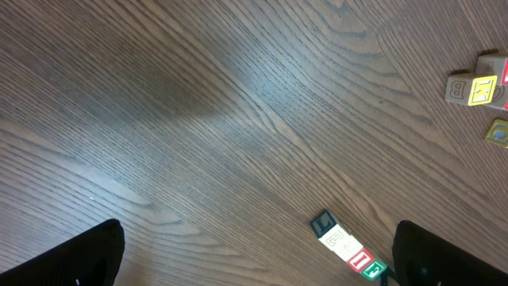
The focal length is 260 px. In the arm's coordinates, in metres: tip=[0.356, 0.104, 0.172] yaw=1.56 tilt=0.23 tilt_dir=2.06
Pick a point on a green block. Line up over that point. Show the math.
Green block: pixel (376, 268)
Where the gripper would land: (218, 117)
Error right in the image: about 0.200 m
Error up in the image: about -0.210 m
Image right, in the arm's axes = (cos(yaw), sin(yaw)) = (cos(1.56), sin(1.56)) = (0.011, 1.000)
Image up, in the arm's axes = (-sin(yaw), cos(yaw)) = (-1.000, 0.011)
Move = error right * image right + error up * image up = 0.200 * (0.011, 1.000) + (-0.210) * (-1.000, 0.011) = (0.212, 0.198) m
Goal = tip + move = (0.356, 0.104) + (0.212, 0.198) = (0.568, 0.302) m
Distance to move = sqrt(0.212^2 + 0.198^2) = 0.290 m
Lined up before moving (within 0.02 m)? 0.290 >= 0.02, so no
